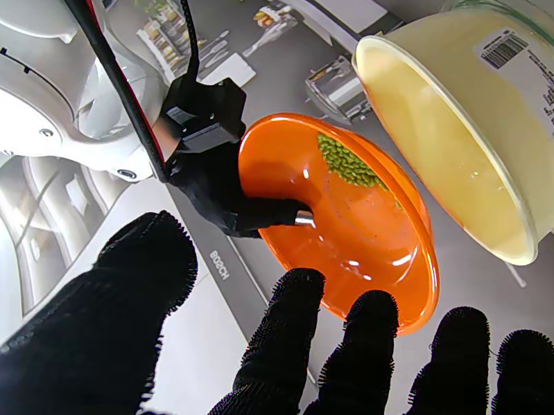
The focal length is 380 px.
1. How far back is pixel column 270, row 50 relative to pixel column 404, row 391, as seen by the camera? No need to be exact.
Around 30 centimeters.
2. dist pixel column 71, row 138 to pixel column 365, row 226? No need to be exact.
Around 20 centimeters.
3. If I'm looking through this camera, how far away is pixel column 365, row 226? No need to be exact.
Around 29 centimeters.
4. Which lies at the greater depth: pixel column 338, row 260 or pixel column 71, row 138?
Pixel column 338, row 260.
